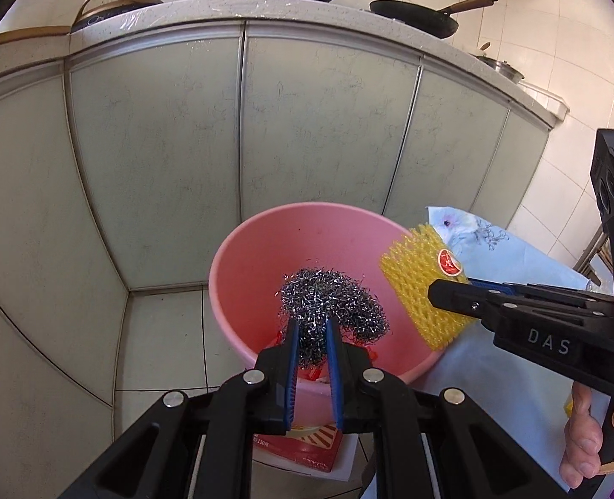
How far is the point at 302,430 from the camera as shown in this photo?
301 millimetres

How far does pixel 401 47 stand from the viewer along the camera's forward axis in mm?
420

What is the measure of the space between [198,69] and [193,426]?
527 mm

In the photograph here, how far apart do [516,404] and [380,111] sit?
23.12 inches

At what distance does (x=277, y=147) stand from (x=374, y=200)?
0.304 metres

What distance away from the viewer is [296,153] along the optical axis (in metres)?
0.549

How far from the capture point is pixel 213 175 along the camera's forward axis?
0.531m

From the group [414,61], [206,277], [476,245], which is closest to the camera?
[476,245]

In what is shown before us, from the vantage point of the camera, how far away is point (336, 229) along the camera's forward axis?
320mm

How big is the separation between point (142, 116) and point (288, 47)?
31.1 centimetres

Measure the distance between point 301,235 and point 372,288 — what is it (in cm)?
11.3

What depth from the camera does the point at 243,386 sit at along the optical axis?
0.070 metres

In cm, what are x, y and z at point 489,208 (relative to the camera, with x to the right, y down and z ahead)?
(71.7, -17.0, 85.0)

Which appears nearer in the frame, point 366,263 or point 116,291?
point 366,263

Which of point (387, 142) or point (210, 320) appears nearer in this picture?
point (387, 142)

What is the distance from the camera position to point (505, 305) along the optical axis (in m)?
0.079

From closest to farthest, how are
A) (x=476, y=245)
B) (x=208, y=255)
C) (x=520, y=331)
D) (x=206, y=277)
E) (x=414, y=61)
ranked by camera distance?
(x=520, y=331), (x=476, y=245), (x=414, y=61), (x=208, y=255), (x=206, y=277)

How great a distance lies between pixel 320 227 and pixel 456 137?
574 mm

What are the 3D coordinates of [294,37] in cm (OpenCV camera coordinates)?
(-2.6, -40.2, 37.8)

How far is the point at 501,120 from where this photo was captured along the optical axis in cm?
58.6

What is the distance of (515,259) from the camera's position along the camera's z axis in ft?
0.945

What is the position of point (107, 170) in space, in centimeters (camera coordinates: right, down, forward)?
(-43.4, -17.8, 43.2)

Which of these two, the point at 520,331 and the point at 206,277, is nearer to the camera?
the point at 520,331
